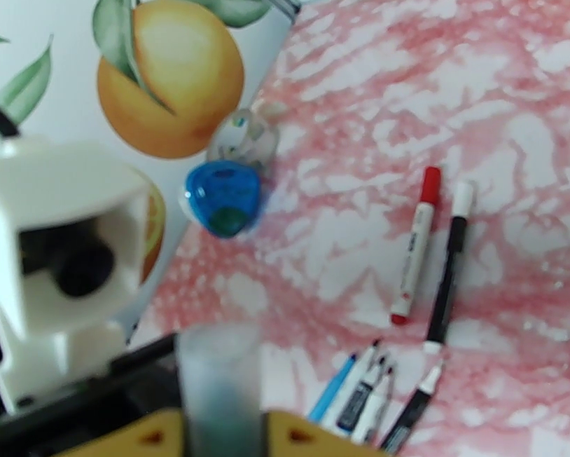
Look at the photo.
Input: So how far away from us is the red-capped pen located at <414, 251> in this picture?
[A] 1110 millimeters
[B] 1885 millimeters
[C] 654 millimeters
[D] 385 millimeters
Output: [D]
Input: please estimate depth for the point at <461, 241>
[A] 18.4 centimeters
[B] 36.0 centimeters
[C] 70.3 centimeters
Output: [B]
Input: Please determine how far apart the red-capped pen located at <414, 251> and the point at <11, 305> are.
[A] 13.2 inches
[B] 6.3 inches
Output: [A]
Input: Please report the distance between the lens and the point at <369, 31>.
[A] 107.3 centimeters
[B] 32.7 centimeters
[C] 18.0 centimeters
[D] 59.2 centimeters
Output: [D]
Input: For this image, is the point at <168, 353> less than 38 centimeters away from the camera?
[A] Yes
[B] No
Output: [A]
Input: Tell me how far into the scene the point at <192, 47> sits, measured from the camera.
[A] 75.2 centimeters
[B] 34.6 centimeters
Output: [A]
